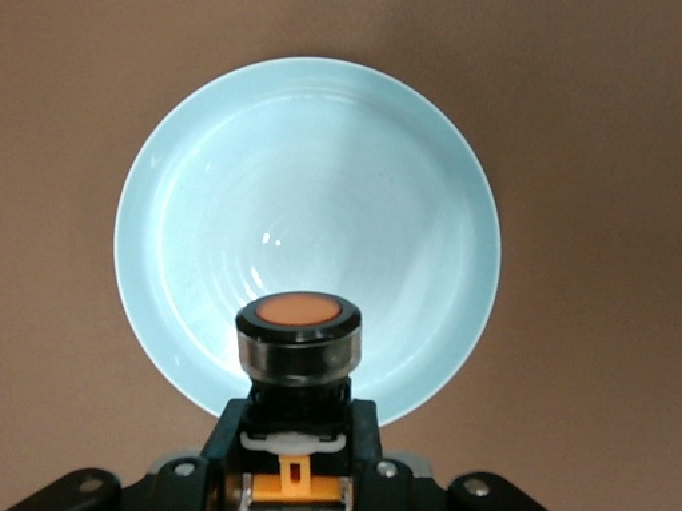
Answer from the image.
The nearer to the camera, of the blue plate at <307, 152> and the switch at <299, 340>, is the switch.
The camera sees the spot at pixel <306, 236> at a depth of 0.255 m.
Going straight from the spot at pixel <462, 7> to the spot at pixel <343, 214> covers 0.114 m.
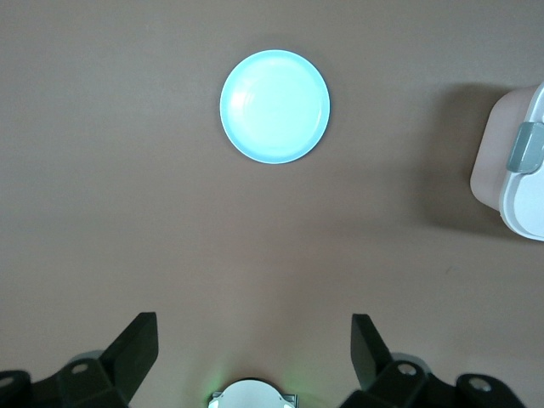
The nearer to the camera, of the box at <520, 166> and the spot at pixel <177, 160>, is the box at <520, 166>.
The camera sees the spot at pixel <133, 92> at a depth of 0.567 m.
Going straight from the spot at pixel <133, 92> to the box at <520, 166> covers 0.601 m.
